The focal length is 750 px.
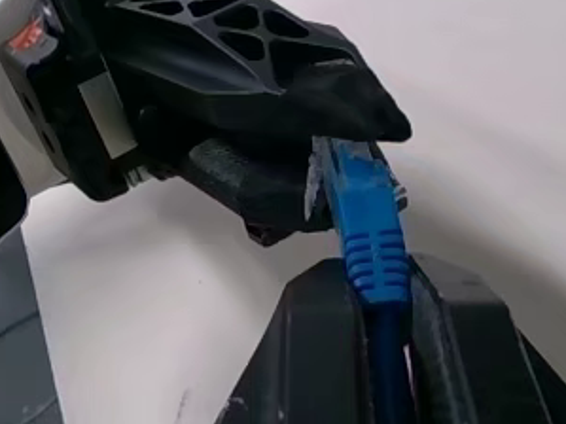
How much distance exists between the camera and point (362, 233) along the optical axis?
0.297 feet

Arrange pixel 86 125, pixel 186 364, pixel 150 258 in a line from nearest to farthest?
pixel 86 125, pixel 186 364, pixel 150 258

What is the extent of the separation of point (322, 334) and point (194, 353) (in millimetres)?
180

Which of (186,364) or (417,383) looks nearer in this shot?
(417,383)

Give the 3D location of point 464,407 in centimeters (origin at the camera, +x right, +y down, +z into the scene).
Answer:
(1.6, 1.7, 6.5)

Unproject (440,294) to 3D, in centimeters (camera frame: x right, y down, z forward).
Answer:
(1.7, 0.9, 7.9)

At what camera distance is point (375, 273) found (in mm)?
87

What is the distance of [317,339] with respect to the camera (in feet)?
0.235

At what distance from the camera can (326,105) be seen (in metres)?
0.108

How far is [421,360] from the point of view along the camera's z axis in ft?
0.256

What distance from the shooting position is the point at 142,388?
0.815 ft

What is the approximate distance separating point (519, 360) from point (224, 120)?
0.073m

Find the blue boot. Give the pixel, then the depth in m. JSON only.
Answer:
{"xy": [366, 205], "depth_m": 0.093}

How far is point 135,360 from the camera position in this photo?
25.9 centimetres

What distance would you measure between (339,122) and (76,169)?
8.2 cm

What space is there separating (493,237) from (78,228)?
19.3 cm

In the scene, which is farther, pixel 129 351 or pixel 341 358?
pixel 129 351

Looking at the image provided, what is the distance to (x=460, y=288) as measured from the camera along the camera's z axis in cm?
8.1
